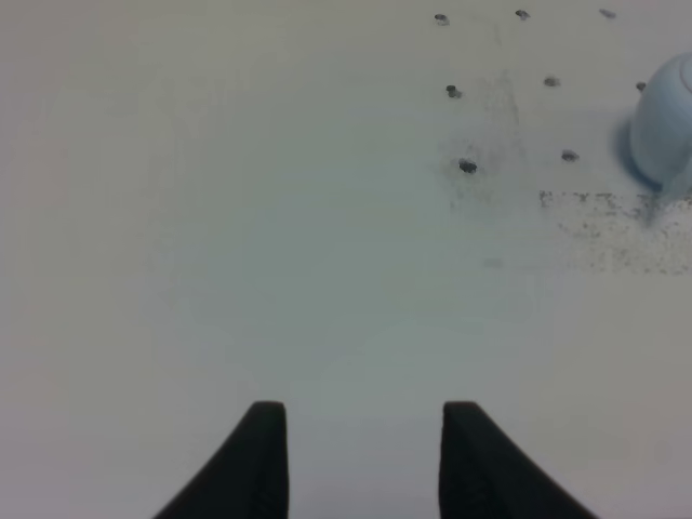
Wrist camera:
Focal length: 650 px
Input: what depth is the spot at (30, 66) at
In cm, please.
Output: 43.9 cm
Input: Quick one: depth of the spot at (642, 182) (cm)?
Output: 42.6 cm
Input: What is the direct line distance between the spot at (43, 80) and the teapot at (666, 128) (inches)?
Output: 15.4 in
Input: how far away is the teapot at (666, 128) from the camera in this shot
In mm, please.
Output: 392 mm
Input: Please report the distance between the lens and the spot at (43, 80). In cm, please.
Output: 43.3 cm
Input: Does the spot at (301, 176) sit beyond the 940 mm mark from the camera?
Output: no
